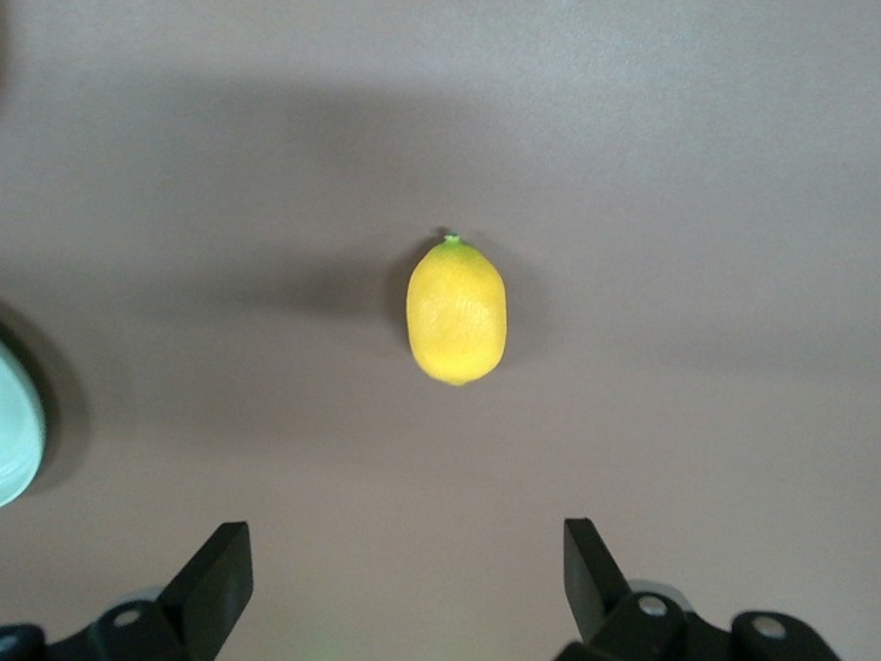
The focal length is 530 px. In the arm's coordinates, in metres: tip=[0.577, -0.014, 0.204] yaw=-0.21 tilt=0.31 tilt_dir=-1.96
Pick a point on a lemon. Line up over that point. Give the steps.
Lemon: pixel (454, 310)
Spot straight below the gripper: (435, 332)
Gap right in the image ≈ 0.010 m
Gap up in the image ≈ 0.013 m
Image right, in the arm's axes = (cos(yaw), sin(yaw)) = (cos(-0.21), sin(-0.21)) = (0.978, -0.208)
Image up, in the arm's axes = (-sin(yaw), cos(yaw)) = (0.208, 0.978)
Move = gap right * image right + gap up * image up = 0.010 * (0.978, -0.208) + 0.013 * (0.208, 0.978) = (0.012, 0.011) m
Target = tip + move = (0.577, -0.014) + (0.012, 0.011) = (0.589, -0.003) m
Length of the move = sqrt(0.012^2 + 0.011^2) = 0.016 m
Lined up already (within 0.02 m)? 0.016 < 0.02, so yes
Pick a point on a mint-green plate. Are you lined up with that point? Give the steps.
Mint-green plate: pixel (17, 426)
Spot straight below the gripper: (435, 332)
Gap right in the image ≈ -0.316 m
Gap up in the image ≈ -0.099 m
Image right, in the arm's axes = (cos(yaw), sin(yaw)) = (cos(-0.21), sin(-0.21)) = (0.978, -0.208)
Image up, in the arm's axes = (-sin(yaw), cos(yaw)) = (0.208, 0.978)
Move = gap right * image right + gap up * image up = -0.316 * (0.978, -0.208) + (-0.099) * (0.208, 0.978) = (-0.330, -0.031) m
Target = tip + move = (0.577, -0.014) + (-0.330, -0.031) = (0.247, -0.045) m
Length of the move = sqrt((-0.330)^2 + (-0.031)^2) = 0.331 m
Lined up (within 0.02 m)? 0.331 >= 0.02, so no
